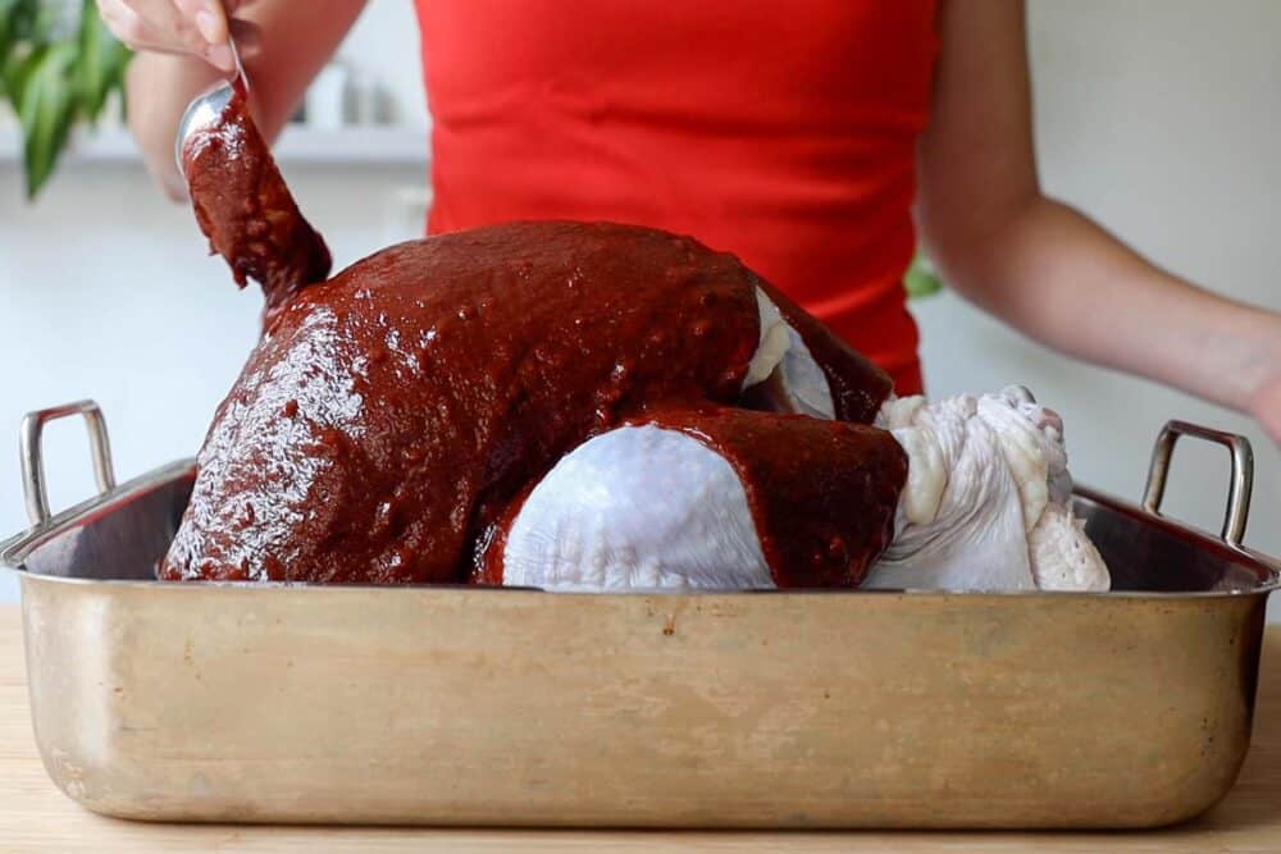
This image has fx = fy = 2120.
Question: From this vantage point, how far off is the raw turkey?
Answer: About 78.2 cm.

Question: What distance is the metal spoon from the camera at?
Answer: About 81.3 cm.

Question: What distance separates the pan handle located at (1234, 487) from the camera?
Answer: About 80.2 cm.

